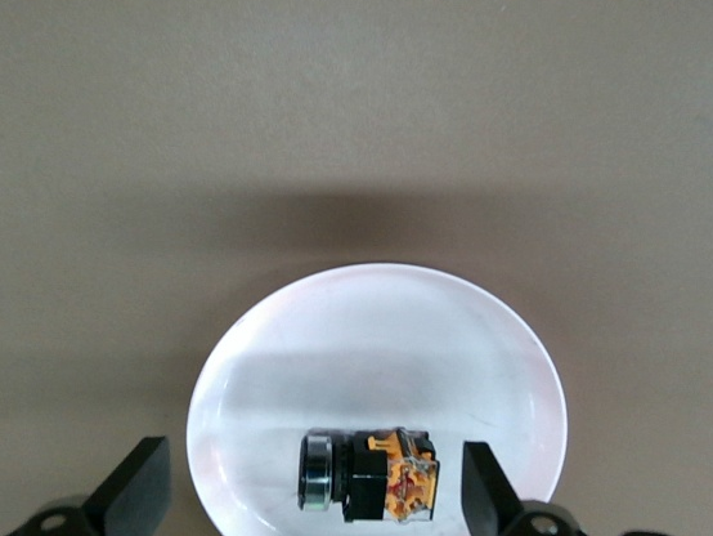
In the image from the wrist camera, what shift lines the gripper up on the switch at x=371, y=476? (in centimetres) Answer in a sentence.

Shift 2.0 cm to the right and 4.5 cm down.

Robot self-check: advance 5 cm in gripper direction; still short of the switch at x=371, y=476?

yes

